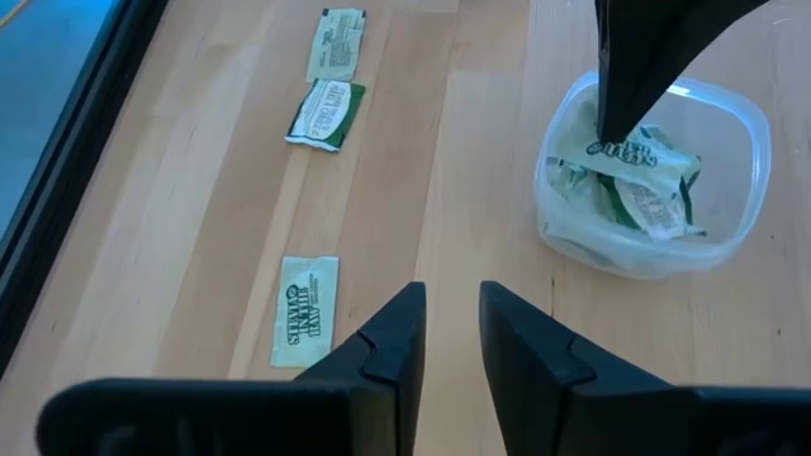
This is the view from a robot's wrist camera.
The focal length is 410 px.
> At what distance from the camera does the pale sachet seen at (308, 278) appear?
Around 23 cm
